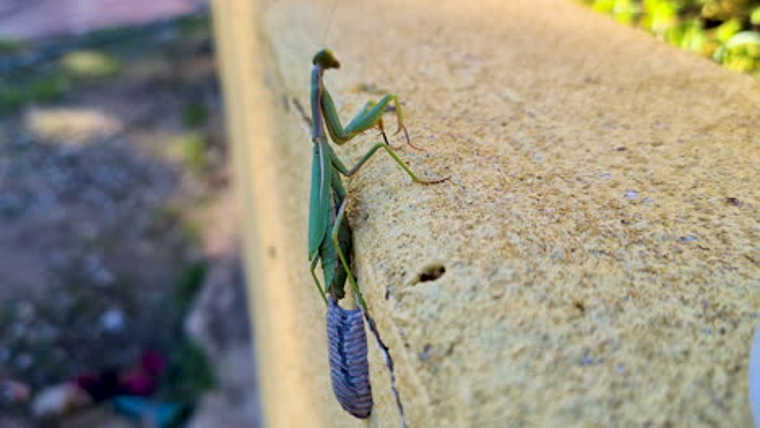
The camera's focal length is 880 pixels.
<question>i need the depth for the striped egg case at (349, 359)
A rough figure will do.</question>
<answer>I'd say 18 centimeters.</answer>
